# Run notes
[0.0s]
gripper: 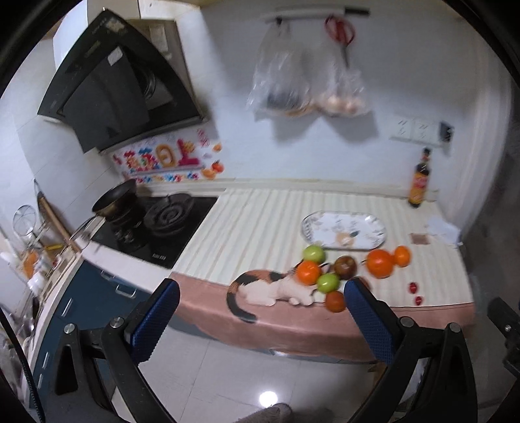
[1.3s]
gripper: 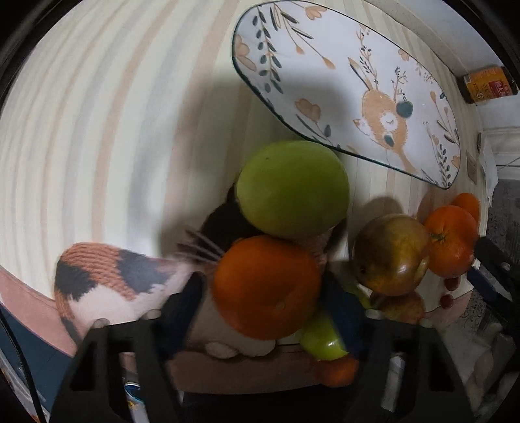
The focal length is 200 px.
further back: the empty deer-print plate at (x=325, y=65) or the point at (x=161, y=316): empty deer-print plate at (x=325, y=65)
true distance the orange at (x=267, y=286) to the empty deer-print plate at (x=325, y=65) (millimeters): 135
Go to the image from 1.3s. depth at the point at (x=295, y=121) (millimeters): 101
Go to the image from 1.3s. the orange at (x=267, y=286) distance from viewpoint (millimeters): 85
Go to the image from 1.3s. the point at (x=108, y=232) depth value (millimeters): 87
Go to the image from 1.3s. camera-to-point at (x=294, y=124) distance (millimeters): 101
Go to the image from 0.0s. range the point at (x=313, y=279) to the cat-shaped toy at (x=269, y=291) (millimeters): 119
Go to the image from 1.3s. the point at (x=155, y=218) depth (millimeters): 92
